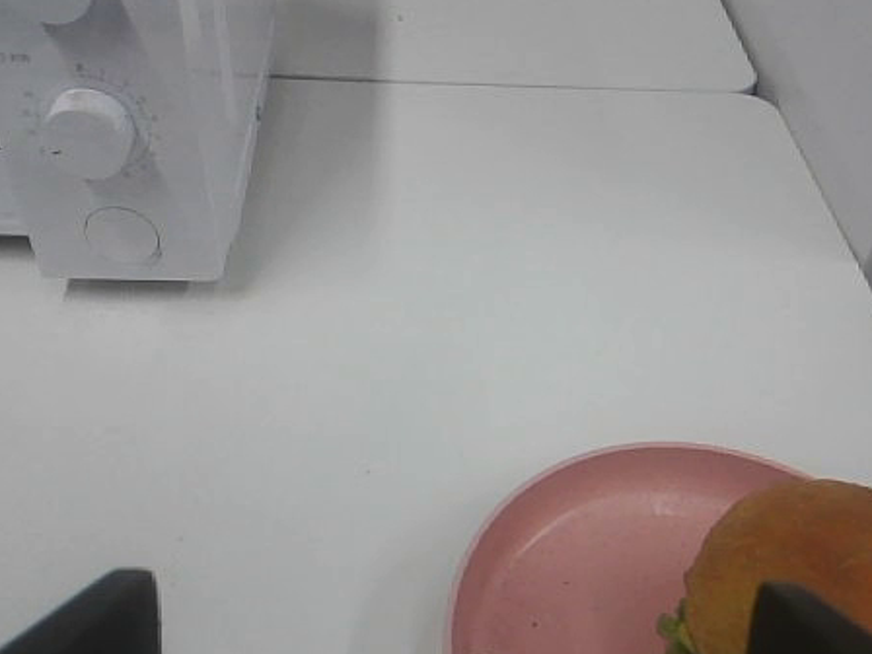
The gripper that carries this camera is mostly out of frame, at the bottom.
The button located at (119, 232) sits 418 millimeters from the gripper's fingertips.
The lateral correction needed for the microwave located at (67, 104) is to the left.
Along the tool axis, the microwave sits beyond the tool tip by 343 millimeters.
